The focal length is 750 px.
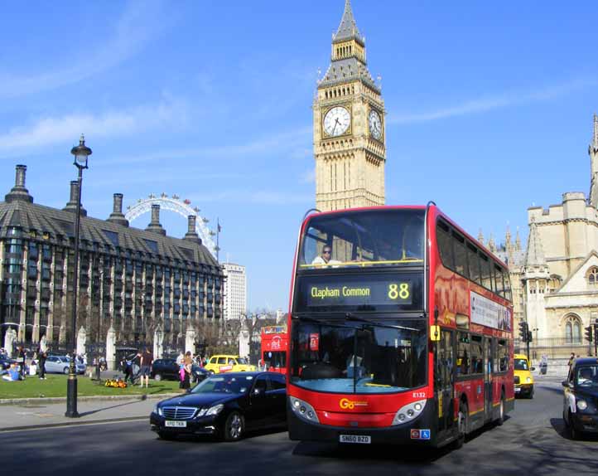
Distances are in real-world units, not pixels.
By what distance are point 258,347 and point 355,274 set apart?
6360 cm

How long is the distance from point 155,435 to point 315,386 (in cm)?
497

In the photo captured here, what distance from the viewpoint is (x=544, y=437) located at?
55.0 feet

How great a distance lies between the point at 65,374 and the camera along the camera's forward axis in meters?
50.1

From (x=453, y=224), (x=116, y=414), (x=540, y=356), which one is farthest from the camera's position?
(x=540, y=356)

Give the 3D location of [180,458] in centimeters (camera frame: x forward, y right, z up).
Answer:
(1280, -201, -374)

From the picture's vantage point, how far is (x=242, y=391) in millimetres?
16281

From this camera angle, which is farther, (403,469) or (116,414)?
(116,414)

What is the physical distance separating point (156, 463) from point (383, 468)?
144 inches

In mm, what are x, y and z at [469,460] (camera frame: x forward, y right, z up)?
(13148, 2974, -3886)

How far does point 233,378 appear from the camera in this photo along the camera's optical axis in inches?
663

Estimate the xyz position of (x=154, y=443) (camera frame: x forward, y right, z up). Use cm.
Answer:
(1485, -285, -405)

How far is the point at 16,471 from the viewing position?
11.1 meters

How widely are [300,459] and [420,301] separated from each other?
3.50 m

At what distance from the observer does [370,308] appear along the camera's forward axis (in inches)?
504

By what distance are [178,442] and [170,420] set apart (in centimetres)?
59

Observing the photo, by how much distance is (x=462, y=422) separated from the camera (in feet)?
48.2

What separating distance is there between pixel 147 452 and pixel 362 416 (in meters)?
3.98

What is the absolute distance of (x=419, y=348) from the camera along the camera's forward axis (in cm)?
1249

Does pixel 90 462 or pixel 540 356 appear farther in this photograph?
pixel 540 356

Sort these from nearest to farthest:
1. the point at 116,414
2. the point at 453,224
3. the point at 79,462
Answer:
1. the point at 79,462
2. the point at 453,224
3. the point at 116,414

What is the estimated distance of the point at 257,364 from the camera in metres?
69.4

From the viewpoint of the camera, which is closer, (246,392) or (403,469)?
(403,469)
